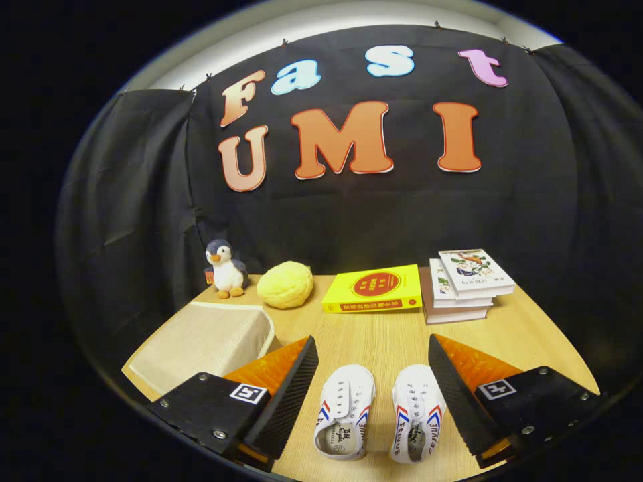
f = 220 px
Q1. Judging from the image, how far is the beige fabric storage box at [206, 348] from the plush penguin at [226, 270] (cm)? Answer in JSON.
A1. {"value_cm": 50.7}

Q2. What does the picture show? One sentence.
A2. A fisheye view of a wooden table with a stuffed toy, books, a pair of shoes and other items between two gripper fingers, in front of a black curtain with colorful letters.

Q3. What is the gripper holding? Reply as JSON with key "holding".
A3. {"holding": null}

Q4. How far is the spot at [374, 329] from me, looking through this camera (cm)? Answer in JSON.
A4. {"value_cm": 46.9}

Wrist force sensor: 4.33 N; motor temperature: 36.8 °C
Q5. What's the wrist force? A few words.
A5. 4.33 N

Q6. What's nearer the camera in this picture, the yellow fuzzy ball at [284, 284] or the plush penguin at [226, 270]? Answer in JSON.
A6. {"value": "yellow fuzzy ball"}

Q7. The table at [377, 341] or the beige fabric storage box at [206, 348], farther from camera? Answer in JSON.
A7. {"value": "table"}

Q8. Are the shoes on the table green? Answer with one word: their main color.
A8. White

